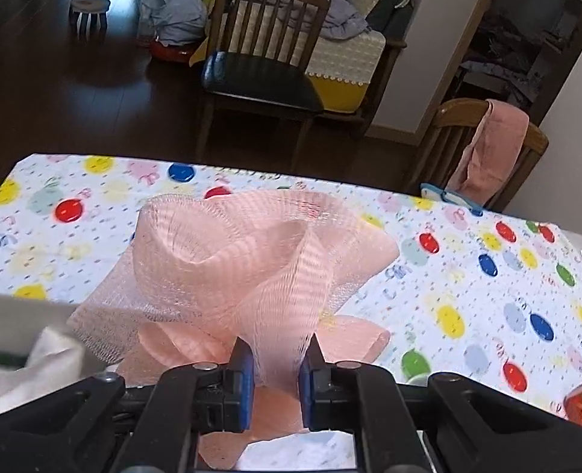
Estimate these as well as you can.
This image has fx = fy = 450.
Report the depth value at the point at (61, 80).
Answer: 6.5 feet
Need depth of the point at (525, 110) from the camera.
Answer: 9.1 feet
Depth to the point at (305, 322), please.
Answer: 0.4 feet
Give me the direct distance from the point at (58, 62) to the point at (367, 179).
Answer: 5.7 feet
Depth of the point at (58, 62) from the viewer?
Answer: 6.8 feet
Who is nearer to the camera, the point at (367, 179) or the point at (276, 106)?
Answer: the point at (276, 106)
